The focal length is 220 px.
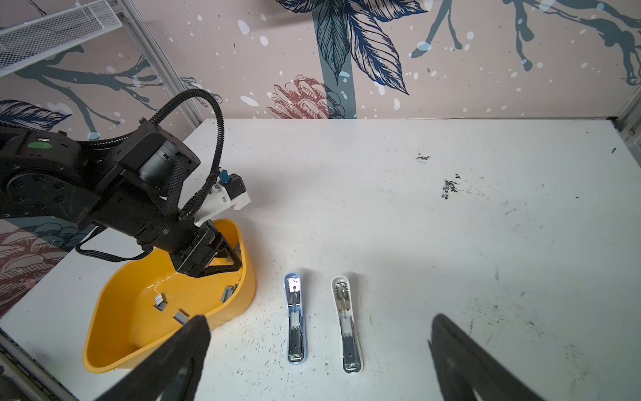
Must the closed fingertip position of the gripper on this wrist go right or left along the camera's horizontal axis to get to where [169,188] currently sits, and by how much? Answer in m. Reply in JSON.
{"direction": "left", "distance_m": 0.184}

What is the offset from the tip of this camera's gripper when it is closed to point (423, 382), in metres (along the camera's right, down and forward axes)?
(0.125, 0.156, 0.174)

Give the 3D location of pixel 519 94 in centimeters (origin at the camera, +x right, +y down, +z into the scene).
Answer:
(44.5, -21.4, 50.1)

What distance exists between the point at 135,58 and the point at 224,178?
0.659 meters

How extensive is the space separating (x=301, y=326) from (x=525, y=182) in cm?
44.8

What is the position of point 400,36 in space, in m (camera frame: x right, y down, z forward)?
(0.183, -0.337, 0.506)

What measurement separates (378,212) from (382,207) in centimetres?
1.4

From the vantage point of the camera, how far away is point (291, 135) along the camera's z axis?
2.174ft

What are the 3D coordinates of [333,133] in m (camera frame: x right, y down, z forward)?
(0.038, -0.163, 0.621)

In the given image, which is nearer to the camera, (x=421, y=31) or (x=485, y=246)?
(x=485, y=246)

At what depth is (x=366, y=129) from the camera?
603 millimetres

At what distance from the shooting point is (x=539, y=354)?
0.857 ft

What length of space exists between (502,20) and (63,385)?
966 mm

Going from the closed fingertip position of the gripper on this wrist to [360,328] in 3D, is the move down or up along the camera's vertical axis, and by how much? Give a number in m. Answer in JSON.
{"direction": "down", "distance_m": 0.122}

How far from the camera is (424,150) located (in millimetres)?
506

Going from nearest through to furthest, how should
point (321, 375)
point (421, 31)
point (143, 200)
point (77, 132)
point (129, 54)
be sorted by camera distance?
point (143, 200)
point (321, 375)
point (421, 31)
point (77, 132)
point (129, 54)

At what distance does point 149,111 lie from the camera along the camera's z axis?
2.437 feet

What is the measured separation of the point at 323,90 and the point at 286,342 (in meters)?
0.588

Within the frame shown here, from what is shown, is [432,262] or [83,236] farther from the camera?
[83,236]

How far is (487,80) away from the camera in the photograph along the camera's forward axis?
50.3cm

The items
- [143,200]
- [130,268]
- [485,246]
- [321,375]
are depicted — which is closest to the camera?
[143,200]

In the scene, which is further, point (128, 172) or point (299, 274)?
point (299, 274)

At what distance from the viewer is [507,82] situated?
49.3 centimetres

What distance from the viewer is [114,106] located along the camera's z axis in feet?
2.165

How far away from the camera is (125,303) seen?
392 mm

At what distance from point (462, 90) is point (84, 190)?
2.268 feet

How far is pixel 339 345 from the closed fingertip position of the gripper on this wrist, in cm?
25.9
